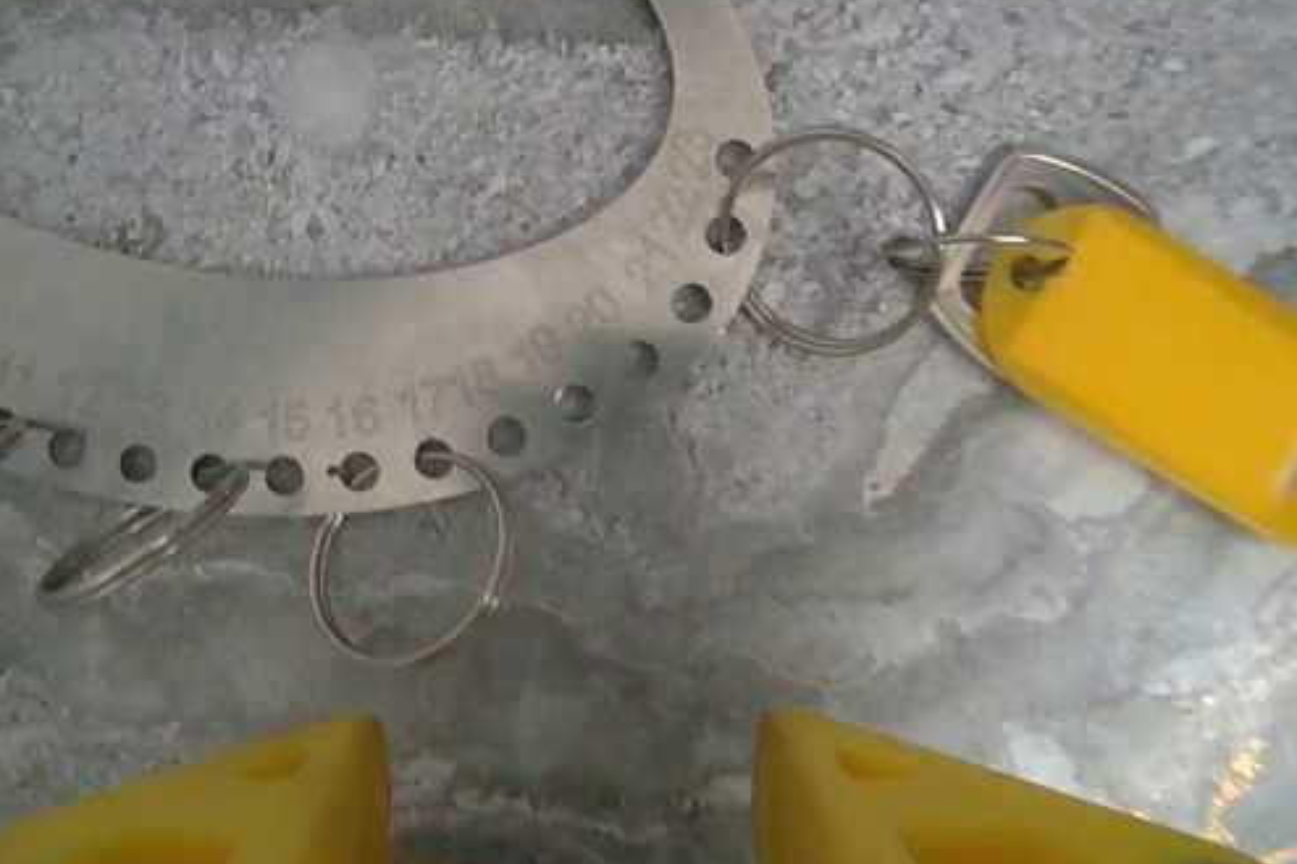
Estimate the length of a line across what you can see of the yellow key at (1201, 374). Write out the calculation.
Real size ≈ 2.2 cm
Opposite edges: (1146, 469), (1254, 283)
Size in the image = sqrt((1254 - 1146)^2 + (469 - 283)^2) = 215 px
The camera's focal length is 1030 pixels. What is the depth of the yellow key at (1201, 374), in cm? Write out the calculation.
Depth = focal length * real size / size in the image = 1030 * 2.2 / 215 = 10.5 cm
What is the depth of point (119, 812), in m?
0.072
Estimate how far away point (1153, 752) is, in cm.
10.8
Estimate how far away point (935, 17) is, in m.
0.112
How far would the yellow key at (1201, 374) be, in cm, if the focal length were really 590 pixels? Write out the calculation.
Depth = focal length * real size / size in the image = 590 * 2.2 / 215 = 6.0 cm
